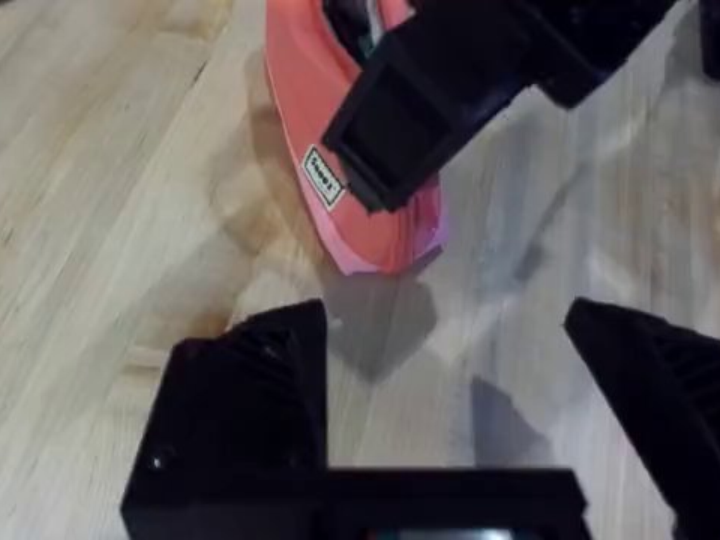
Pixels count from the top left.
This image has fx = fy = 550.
* **the surface at x=195, y=99 / the bag at x=368, y=243 distance:** 18 centimetres.
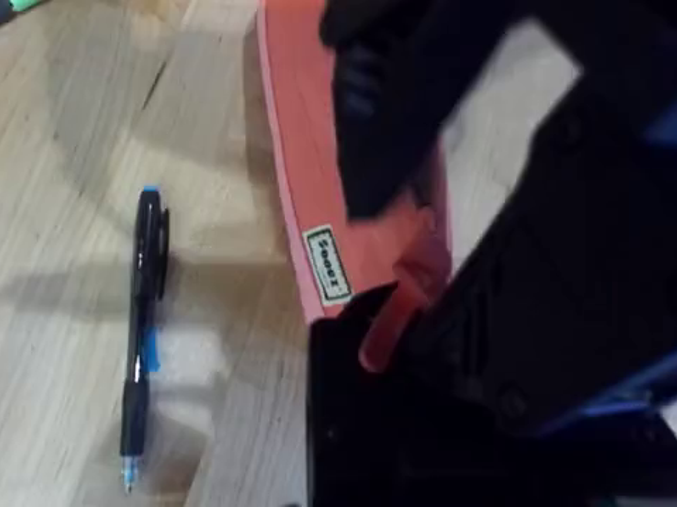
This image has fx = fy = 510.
* **the surface at x=0, y=369 / the pouch at x=302, y=168 distance:** 17 centimetres.
